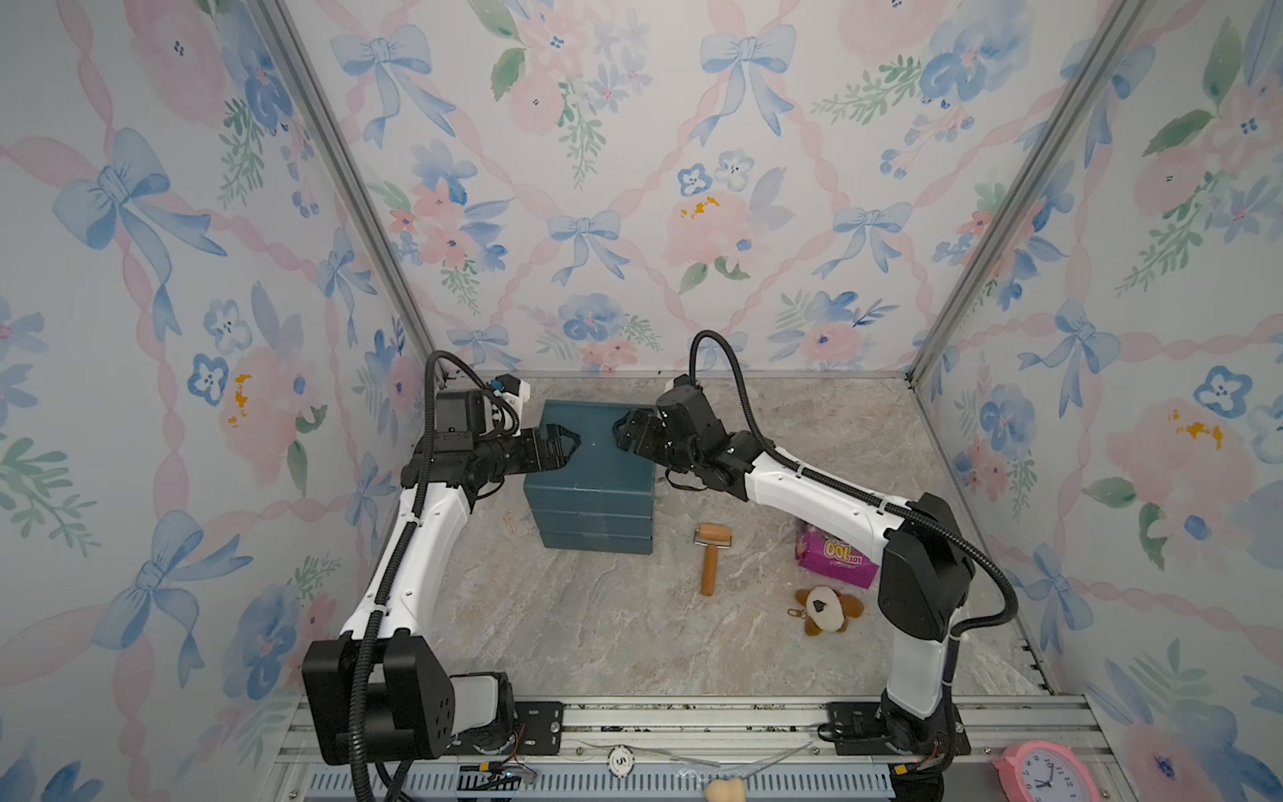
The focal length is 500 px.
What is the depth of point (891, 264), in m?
1.05
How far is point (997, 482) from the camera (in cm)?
99.2
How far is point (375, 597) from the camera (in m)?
0.45
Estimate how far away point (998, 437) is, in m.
0.99
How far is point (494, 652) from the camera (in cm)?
83.2
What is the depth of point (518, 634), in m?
0.85
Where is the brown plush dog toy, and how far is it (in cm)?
(826, 611), 84.2 cm
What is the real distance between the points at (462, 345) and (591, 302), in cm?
33.9
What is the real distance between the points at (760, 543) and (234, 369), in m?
0.86
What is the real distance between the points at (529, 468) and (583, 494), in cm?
9.9
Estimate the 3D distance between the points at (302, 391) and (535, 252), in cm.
49.6
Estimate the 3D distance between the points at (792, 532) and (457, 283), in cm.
87.2
